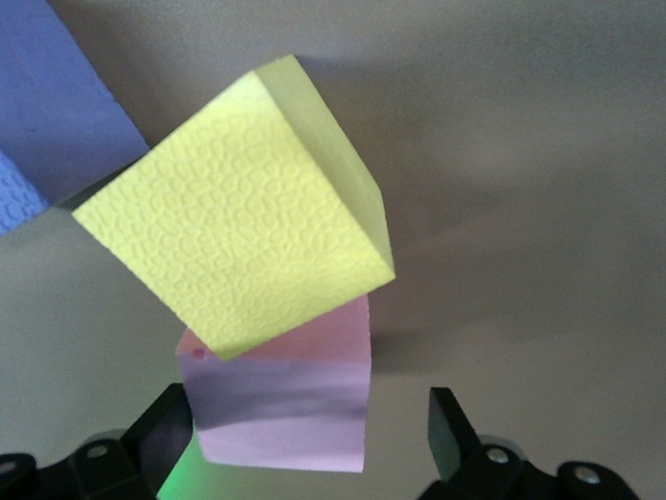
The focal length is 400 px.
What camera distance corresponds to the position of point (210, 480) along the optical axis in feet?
0.880

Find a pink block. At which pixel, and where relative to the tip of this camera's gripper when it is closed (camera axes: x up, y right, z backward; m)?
[282, 400], offset (0.013, -0.008, 0.029)

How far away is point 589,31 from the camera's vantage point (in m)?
0.129

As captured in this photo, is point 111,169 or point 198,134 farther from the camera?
point 111,169

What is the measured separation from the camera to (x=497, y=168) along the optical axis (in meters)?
0.152

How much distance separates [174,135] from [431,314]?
0.139 metres

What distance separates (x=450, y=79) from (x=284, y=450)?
14.5 centimetres

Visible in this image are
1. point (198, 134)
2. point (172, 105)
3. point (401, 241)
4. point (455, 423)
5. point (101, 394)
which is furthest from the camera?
point (101, 394)

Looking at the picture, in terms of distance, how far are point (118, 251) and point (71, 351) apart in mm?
149

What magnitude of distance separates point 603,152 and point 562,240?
0.121 feet

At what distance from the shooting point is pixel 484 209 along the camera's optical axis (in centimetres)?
16.1

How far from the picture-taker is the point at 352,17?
0.130 meters

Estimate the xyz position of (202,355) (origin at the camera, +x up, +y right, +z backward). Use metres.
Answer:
(-0.033, -0.043, -0.130)

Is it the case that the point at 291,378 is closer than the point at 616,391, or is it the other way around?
the point at 291,378

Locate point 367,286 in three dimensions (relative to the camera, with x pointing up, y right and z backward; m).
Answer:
(-0.008, 0.008, -0.104)

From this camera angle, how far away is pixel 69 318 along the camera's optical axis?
20.2 cm

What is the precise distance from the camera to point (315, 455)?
0.489 ft

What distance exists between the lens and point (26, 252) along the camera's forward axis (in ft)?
0.600
